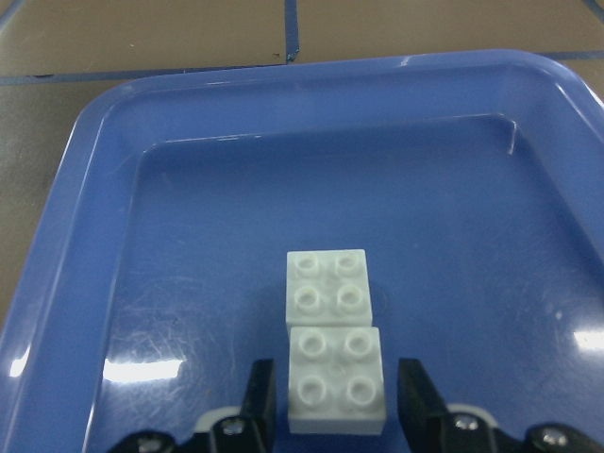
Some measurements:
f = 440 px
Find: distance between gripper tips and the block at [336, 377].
Looks like 0.6 in.
